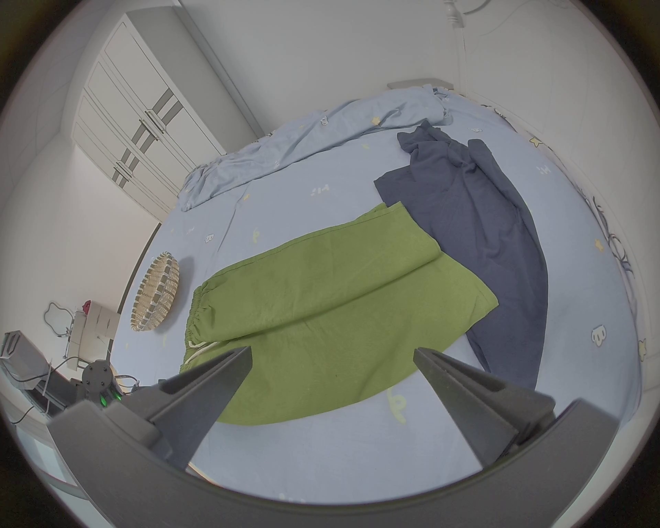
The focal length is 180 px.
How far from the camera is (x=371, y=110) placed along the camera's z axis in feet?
1.631

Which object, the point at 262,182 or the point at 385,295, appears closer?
the point at 385,295

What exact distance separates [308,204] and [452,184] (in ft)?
1.063

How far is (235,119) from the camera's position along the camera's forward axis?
3.575 feet

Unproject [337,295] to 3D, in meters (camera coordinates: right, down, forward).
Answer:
(0.010, 0.043, 0.247)

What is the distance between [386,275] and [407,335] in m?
0.084

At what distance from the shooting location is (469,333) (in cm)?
17.8

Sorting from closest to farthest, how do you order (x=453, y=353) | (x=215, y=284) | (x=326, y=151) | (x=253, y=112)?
(x=453, y=353) → (x=215, y=284) → (x=326, y=151) → (x=253, y=112)

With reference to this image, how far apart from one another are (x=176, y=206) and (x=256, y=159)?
91.6 centimetres

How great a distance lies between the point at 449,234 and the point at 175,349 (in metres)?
0.649

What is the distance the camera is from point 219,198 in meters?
0.676

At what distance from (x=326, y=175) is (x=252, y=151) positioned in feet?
1.676

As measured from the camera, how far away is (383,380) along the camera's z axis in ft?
0.623

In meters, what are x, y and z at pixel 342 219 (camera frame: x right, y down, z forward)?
(0.026, -0.091, 0.357)

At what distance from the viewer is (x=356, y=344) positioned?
22.0 cm

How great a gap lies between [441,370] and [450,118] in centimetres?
75.0

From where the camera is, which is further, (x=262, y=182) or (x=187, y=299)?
(x=262, y=182)

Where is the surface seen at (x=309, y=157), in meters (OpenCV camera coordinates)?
(-0.072, -0.370, 0.560)

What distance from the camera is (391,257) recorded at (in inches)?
9.88

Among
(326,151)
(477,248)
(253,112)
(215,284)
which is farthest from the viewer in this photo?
(253,112)

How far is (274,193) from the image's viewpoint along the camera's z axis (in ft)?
1.669

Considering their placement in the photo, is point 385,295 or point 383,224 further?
point 383,224

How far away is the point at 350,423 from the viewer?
18.0 cm
